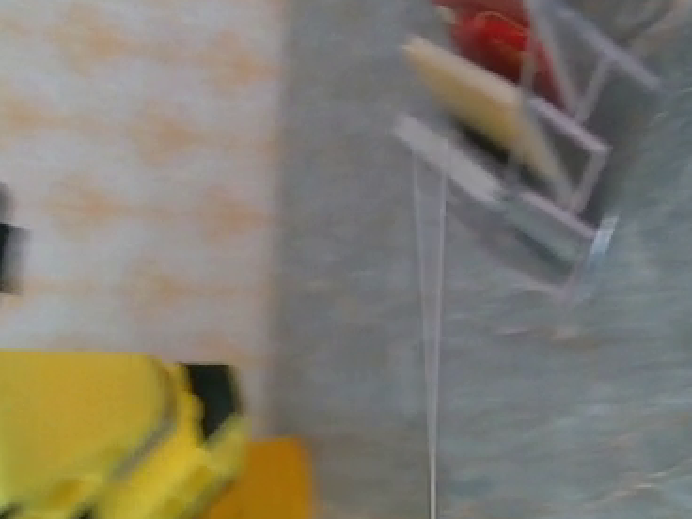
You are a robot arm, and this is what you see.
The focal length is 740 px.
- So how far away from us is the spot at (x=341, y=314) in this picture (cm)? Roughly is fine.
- 52 cm
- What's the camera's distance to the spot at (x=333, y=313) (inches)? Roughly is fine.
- 21 in
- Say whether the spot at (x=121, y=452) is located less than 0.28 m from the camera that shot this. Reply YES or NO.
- YES
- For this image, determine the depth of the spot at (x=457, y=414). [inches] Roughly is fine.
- 15 in
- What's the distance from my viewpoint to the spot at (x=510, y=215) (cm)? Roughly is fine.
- 27 cm
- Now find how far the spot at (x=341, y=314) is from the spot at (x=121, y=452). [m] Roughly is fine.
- 0.37 m
